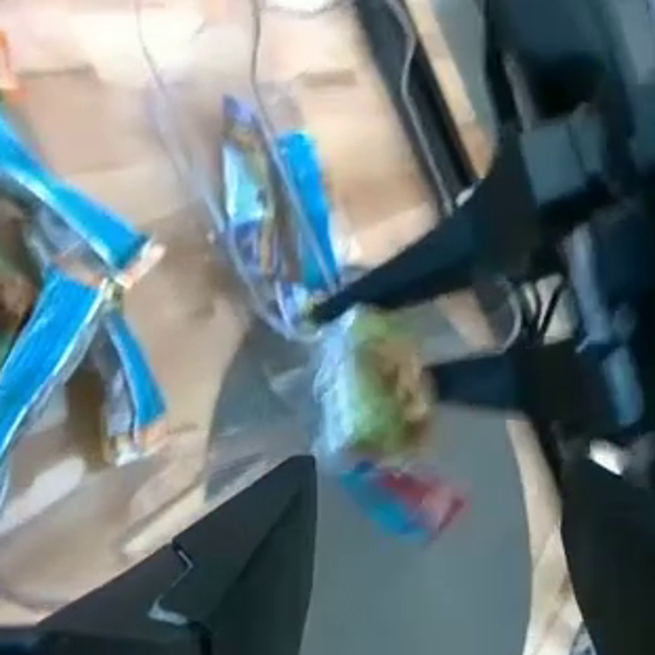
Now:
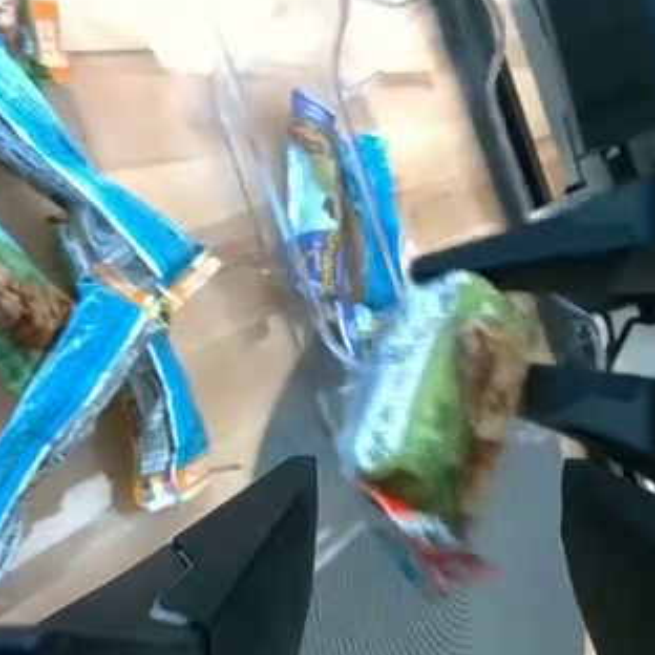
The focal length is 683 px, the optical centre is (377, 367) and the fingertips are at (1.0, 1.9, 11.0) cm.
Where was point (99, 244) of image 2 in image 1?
[57, 239]
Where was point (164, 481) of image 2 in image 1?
[128, 441]
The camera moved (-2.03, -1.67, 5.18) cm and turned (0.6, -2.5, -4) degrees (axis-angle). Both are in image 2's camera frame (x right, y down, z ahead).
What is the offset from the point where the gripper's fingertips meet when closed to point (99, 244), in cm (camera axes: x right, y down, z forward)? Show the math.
Same point in image 1: (57, 239)
Lens distortion: small
Without the rotation = (57, 239) rotated by (-0.6, 2.5, 4) degrees = (102, 228)
Parallax in y = 228 - 244 = -16 px
Pixels from centre = 228 - 367 = -139 px
Depth = (focal length * move down - pixels from centre * move ahead) / parallax = (683 * (-1.67) - (-139) * 5.18) / (-16) = (-1140.61 - (-720.02)) / (-16) = -420.59 / (-16) = 26.3 cm
Right of the camera = (x - centre x) * depth / focal length = (99 - 377) * 26.3 / 683 = -10.7 cm
Down from the camera = (y - centre y) * depth / focal length = (244 - 367) * 26.3 / 683 = -4.7 cm
Offset = (right, down, depth) - fingertips = (-10.7, -4.7, 26.3) - (1.0, 1.9, 11.0) = (-11.7, -6.6, 15.3) cm
Between the fingers? no
